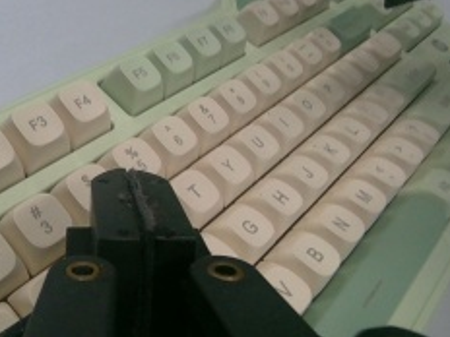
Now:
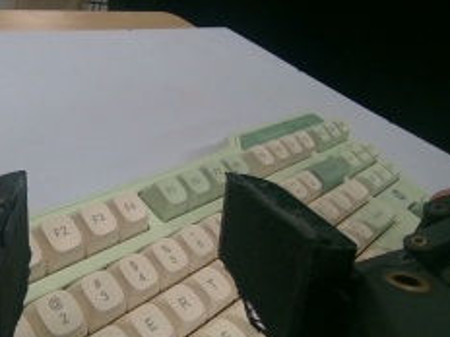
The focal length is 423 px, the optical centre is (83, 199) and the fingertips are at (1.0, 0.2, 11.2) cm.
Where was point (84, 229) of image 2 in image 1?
[17, 141]
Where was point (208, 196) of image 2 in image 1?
[191, 76]
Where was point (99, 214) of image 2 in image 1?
[40, 117]
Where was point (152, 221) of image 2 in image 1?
[116, 117]
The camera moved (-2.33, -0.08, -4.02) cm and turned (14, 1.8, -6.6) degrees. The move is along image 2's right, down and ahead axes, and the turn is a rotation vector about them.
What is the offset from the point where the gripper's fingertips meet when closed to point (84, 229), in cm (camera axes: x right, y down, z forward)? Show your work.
Same point in image 1: (17, 141)
Lens distortion: small
Without the rotation = (17, 141) rotated by (-14, -1.8, 6.6) degrees = (5, 237)
Disparity in x = 5 - 84 = -79 px
Pixels from centre = 5 - 83 = -78 px
Depth = (focal length · move right - pixels from centre · move ahead) / disparity = (423 · (-2.33) - (-78) · (-4.02)) / (-79) = (-985.59 - 313.56) / (-79) = -1299.15 / (-79) = 16.4 cm
Right of the camera = (x - centre x) · depth / focal length = (84 - 83) · 16.4 / 423 = 0.0 cm
Down from the camera = (y - centre y) · depth / focal length = (229 - 199) · 16.4 / 423 = 1.2 cm
Offset = (right, down, depth) - fingertips = (0.0, 1.2, 16.4) - (1.0, 0.2, 11.2) = (-1.0, 1.0, 5.2) cm
Is that point where the fingertips would close? no
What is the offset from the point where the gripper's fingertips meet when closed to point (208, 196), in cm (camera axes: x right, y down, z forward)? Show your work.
Same point in image 1: (191, 76)
Lens distortion: small
Without the rotation = (191, 76) rotated by (-14, -1.8, 6.6) degrees = (180, 195)
Disparity in x = 180 - 208 = -28 px
Pixels from centre = 180 - 83 = 97 px
Depth = (focal length · move right - pixels from centre · move ahead) / disparity = (423 · (-2.33) - 97 · (-4.02)) / (-28) = (-985.59 - (-389.94)) / (-28) = -595.65 / (-28) = 21.3 cm
Right of the camera = (x - centre x) · depth / focal length = (208 - 83) · 21.3 / 423 = 6.3 cm
Down from the camera = (y - centre y) · depth / focal length = (196 - 199) · 21.3 / 423 = -0.2 cm
Offset = (right, down, depth) - fingertips = (6.3, -0.2, 21.3) - (1.0, 0.2, 11.2) = (5.3, -0.4, 10.1) cm
Is that point where the fingertips would close? no
